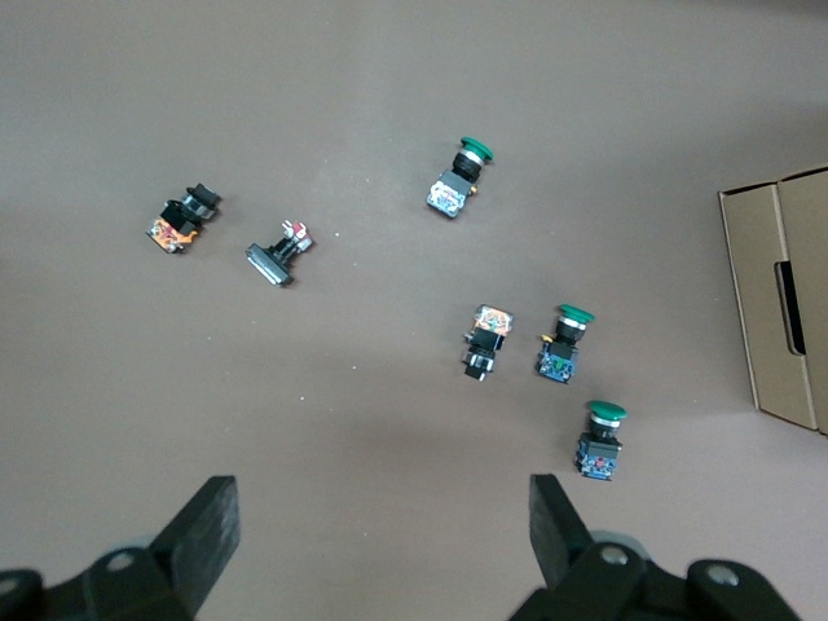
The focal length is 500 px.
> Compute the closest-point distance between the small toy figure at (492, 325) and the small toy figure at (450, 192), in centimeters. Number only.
9.5
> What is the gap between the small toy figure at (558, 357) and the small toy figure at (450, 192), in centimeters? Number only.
14.3
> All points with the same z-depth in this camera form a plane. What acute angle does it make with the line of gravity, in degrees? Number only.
86
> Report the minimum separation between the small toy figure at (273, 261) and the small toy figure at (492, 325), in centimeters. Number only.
18.7
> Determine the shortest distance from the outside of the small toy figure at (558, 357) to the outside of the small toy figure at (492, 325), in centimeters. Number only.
3.8
